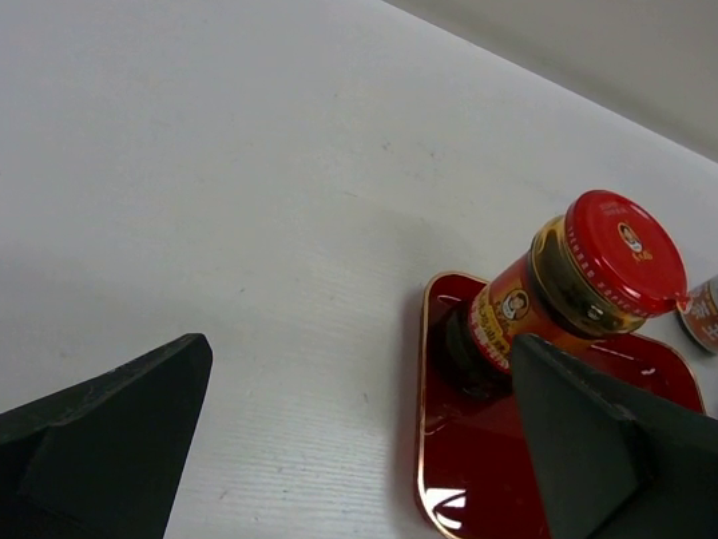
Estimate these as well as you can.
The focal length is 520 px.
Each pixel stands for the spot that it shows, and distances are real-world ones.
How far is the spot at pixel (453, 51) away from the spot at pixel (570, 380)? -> That's roughly 19.7 inches.
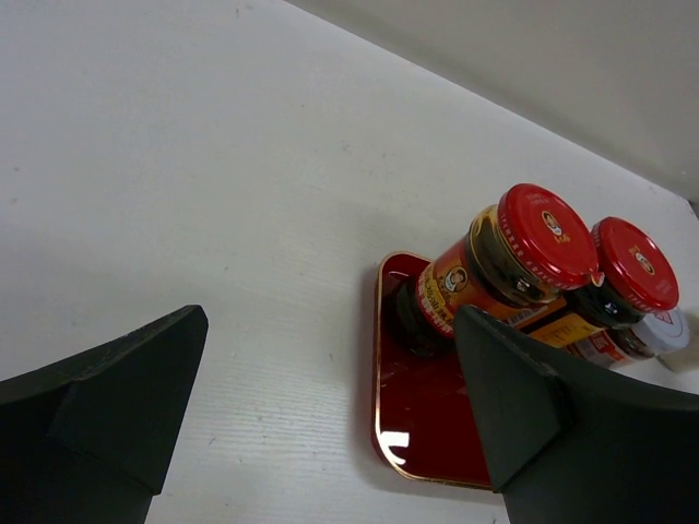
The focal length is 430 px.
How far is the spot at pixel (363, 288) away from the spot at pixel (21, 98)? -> That's roughly 10.7 inches.
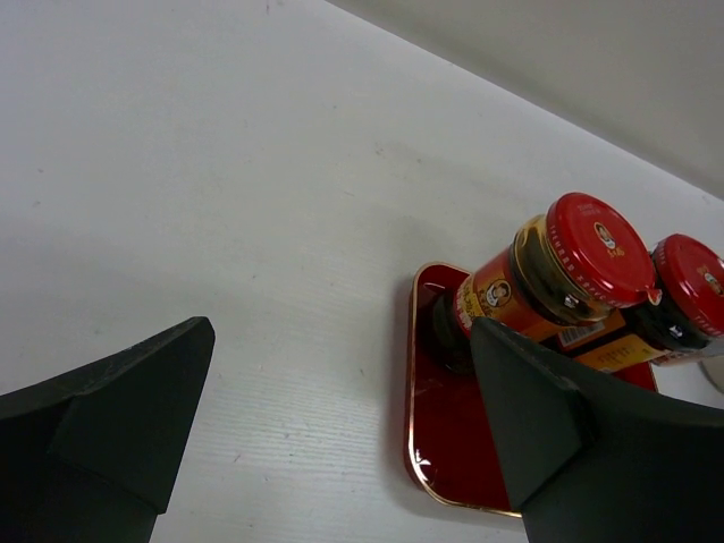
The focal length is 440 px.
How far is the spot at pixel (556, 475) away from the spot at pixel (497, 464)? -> That's roughly 8.9 inches.
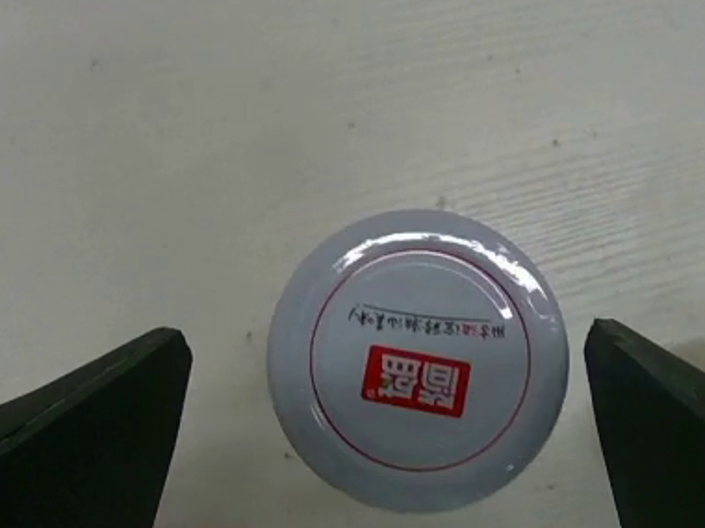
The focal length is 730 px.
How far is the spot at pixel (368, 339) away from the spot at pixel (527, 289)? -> That's roughly 1.3 inches.
